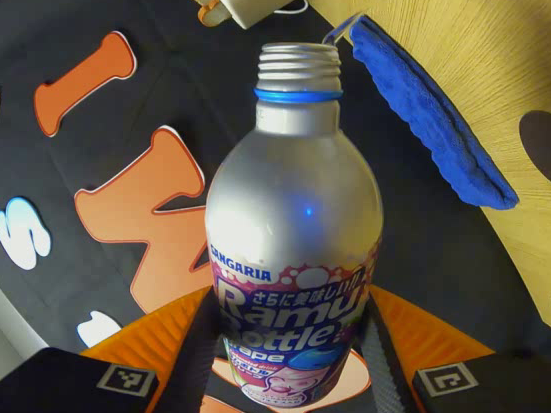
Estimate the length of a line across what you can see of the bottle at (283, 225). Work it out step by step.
Physical size ≈ 5.5 cm
Edges: (206, 225), (382, 225)
Apparent size = 382 − 206 = 176 px
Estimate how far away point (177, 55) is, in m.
0.555
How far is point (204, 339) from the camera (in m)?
0.101
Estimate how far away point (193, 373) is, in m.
0.079
